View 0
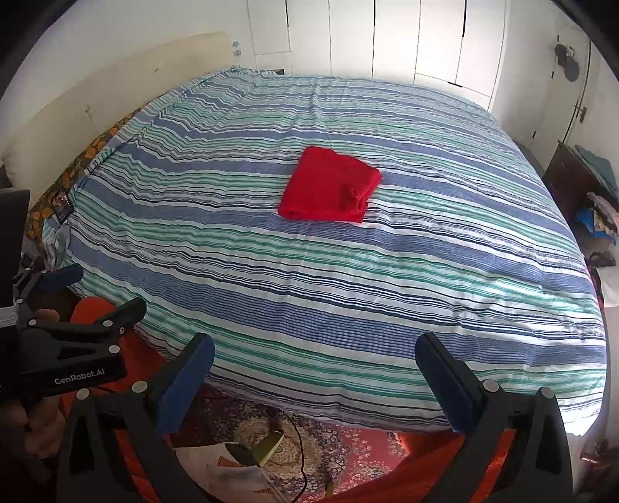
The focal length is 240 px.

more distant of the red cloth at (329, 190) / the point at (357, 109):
The point at (357, 109)
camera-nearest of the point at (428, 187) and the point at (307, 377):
The point at (307, 377)
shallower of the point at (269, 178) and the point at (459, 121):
The point at (269, 178)
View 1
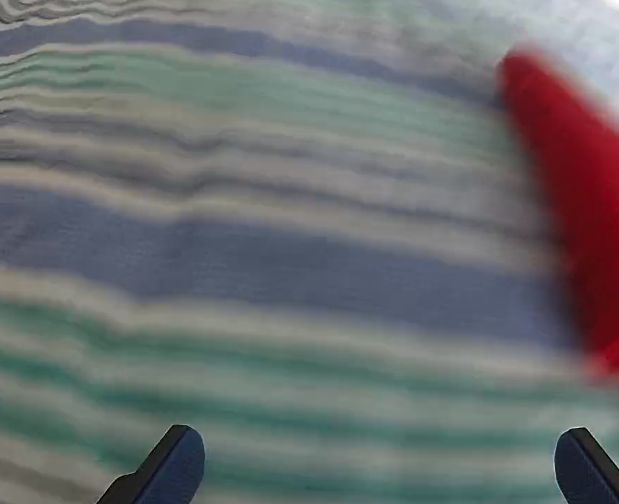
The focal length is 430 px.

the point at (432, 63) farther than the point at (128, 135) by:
10.4cm
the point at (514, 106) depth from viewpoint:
27.4cm
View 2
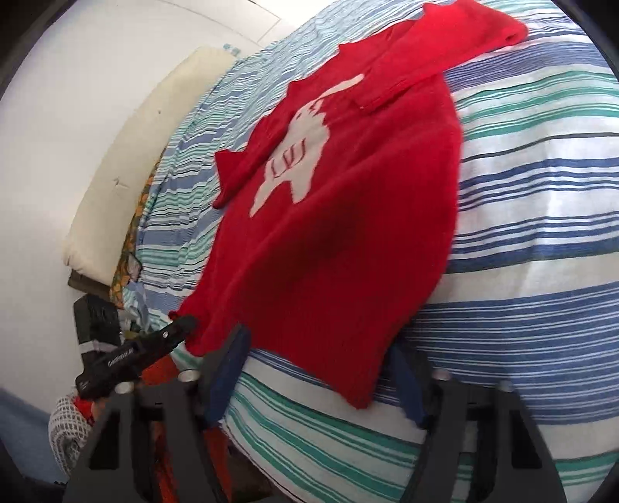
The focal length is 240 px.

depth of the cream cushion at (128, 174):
81.0cm
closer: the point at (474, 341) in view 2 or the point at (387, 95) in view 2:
The point at (474, 341) in view 2
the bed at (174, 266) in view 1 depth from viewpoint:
16.0cm
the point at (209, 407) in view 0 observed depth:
68.8cm
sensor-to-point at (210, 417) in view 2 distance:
6.2cm
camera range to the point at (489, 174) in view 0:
56.2cm
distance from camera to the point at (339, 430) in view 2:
10.6cm
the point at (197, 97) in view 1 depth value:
23.6cm
